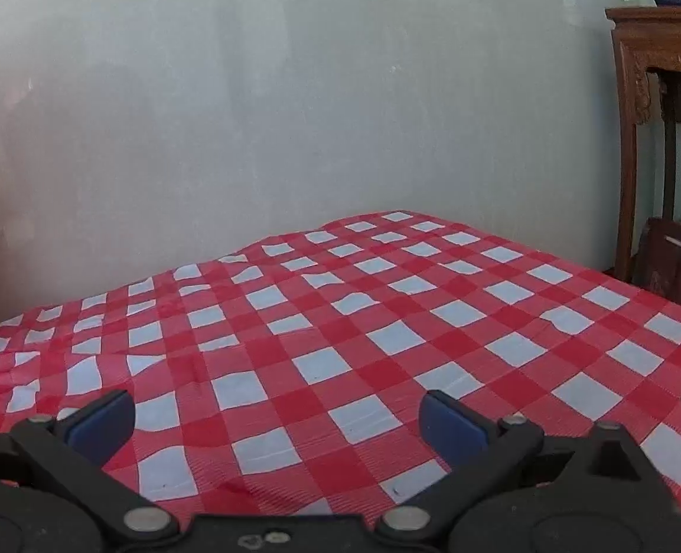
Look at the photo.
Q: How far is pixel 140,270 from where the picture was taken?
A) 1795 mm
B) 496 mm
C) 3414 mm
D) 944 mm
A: B) 496 mm
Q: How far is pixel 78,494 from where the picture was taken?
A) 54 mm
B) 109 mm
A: A) 54 mm
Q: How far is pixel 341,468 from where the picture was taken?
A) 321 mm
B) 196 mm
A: B) 196 mm
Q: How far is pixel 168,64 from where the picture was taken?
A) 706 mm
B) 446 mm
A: B) 446 mm
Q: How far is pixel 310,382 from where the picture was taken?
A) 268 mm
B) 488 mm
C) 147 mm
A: A) 268 mm
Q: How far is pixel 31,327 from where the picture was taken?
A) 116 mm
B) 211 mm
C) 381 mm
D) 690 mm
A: C) 381 mm
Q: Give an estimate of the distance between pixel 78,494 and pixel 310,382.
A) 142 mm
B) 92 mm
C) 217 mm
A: C) 217 mm
